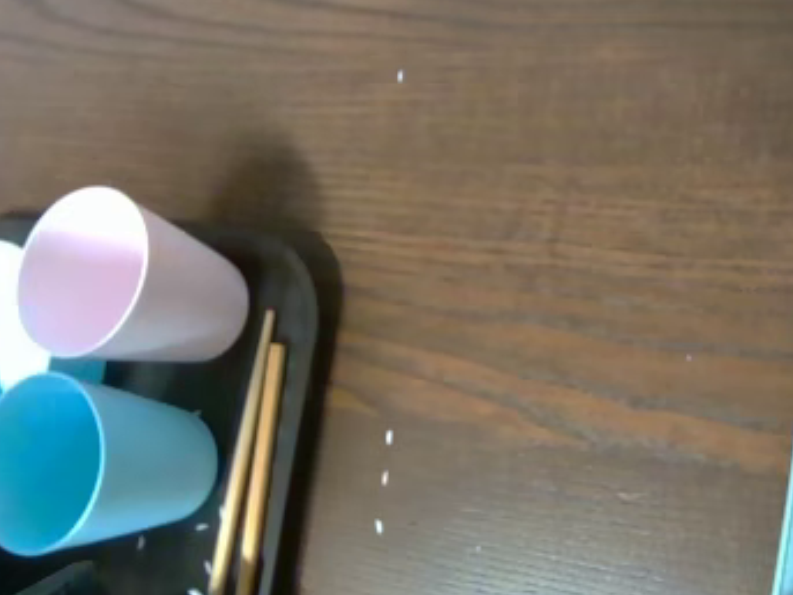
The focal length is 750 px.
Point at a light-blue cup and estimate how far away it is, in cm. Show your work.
Position in the image: (130, 443)
Edges: (73, 381), (109, 539)
Size in pixels = √((109 − 73)² + (539 − 381)²) = 162 px
True size ≈ 7.2 cm
Distance from the camera = focal length × true size ÷ size in pixels = 750 × 7.2 ÷ 162 = 33.3 cm
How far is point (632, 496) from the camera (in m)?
0.317
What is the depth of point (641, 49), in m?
0.349
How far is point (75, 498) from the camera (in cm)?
35.0
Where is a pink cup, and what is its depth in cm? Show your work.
Position in the image: (144, 281)
Edges: (132, 202), (132, 357)
Size in pixels = 357 − 202 = 155 px
True size ≈ 6.9 cm
Distance from the camera = focal length × true size ÷ size in pixels = 750 × 6.9 ÷ 155 = 33.4 cm
